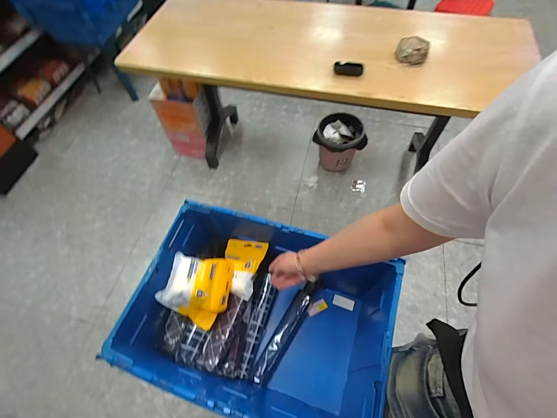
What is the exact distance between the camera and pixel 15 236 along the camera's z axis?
4.803 ft

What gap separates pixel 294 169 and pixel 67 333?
142.9 cm

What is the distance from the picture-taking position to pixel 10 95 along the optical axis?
1585mm

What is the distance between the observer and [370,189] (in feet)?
5.441

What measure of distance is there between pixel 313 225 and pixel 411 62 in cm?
85.5

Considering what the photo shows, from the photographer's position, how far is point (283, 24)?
1.202m

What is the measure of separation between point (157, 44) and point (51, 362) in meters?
1.461

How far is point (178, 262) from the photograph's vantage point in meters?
0.726

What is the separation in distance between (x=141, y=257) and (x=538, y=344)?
1550 millimetres

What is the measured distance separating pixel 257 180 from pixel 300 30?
0.784 m

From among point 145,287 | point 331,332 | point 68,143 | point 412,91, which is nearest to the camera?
point 145,287

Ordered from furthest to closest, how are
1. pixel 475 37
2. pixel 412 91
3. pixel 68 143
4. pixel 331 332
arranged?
pixel 68 143
pixel 475 37
pixel 412 91
pixel 331 332

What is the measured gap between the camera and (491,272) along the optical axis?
238 mm

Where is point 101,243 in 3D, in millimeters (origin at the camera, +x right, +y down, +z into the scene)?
(-947, 183, 1528)

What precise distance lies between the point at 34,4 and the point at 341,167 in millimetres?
1667

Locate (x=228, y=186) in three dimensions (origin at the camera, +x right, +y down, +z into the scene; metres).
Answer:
(-0.292, -0.130, 1.662)

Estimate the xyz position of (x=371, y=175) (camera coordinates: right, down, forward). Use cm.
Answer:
(55.5, -20.1, 170.4)

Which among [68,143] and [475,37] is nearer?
[475,37]

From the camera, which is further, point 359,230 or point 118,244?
point 118,244

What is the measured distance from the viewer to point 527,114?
187 mm

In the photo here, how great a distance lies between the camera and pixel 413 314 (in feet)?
4.201

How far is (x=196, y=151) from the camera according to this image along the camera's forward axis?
5.537 feet

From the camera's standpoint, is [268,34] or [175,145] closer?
[268,34]
